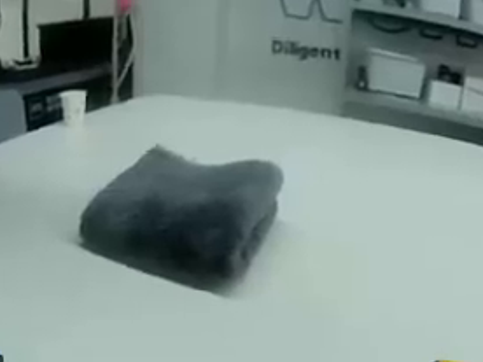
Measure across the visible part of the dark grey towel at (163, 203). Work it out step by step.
True span ≈ 18.9 cm
Edge pixels: (107, 186), (264, 234)
Span in pixels = √((264 - 107)² + (234 - 186)²) = 164 px
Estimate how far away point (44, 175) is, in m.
0.600
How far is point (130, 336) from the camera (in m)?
0.284
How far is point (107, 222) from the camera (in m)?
0.385
